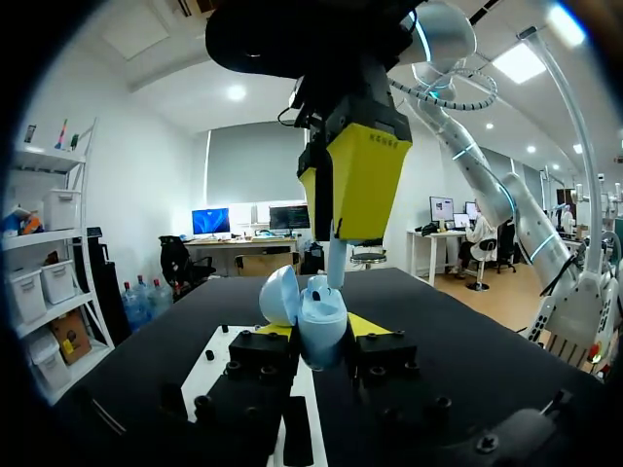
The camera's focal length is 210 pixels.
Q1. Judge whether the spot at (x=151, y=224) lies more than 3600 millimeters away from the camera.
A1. no

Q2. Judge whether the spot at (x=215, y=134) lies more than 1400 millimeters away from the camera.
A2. yes

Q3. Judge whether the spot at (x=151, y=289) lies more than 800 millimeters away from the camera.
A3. yes

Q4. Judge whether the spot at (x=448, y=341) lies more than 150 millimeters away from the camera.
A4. yes

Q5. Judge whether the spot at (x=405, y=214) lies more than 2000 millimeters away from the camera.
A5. yes

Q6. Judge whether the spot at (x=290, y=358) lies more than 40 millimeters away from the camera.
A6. yes

